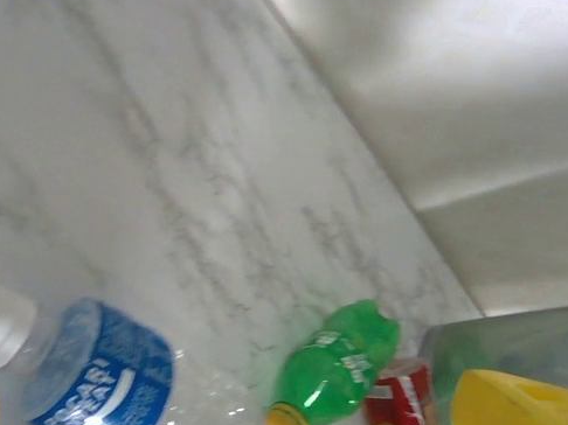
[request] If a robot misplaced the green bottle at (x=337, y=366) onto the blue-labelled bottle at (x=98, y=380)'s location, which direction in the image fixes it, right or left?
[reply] right
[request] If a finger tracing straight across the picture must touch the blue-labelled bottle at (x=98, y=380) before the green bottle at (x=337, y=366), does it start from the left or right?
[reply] left
